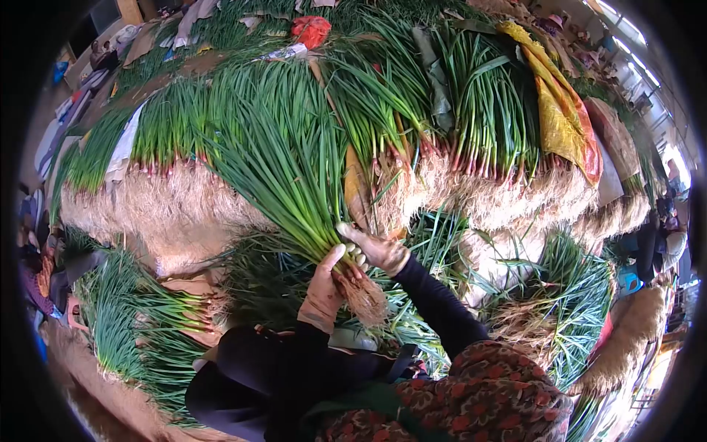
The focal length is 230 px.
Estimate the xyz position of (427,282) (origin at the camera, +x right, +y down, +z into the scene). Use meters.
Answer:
(0.119, 0.110, 0.386)

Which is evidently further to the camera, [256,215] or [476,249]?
[476,249]

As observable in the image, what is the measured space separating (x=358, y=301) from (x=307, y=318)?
0.093m

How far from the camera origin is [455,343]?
13.34 inches

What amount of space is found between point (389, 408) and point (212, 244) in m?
0.771

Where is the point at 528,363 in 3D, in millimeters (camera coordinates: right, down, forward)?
(190, 162, 166)

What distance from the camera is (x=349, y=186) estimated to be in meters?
0.589

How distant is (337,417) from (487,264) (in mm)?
600

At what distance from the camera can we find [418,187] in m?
0.521

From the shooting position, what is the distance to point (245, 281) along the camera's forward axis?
2.185 ft

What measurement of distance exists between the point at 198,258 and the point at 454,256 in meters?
0.942

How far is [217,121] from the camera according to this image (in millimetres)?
501

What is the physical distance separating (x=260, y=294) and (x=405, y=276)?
45.3 cm

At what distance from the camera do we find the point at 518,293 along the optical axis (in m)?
0.611

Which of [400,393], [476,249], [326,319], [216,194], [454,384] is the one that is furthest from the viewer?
[476,249]

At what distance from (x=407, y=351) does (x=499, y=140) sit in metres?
0.534

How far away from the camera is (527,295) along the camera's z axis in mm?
582

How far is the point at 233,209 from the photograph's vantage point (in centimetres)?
51.5

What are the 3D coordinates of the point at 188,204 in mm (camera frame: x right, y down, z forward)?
(-499, -50, 510)

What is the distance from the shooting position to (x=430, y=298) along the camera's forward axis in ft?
1.232

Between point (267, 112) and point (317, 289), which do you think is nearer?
point (317, 289)

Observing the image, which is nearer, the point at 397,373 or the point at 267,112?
the point at 397,373

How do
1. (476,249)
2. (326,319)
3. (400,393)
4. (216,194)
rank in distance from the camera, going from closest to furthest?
(400,393) → (326,319) → (216,194) → (476,249)
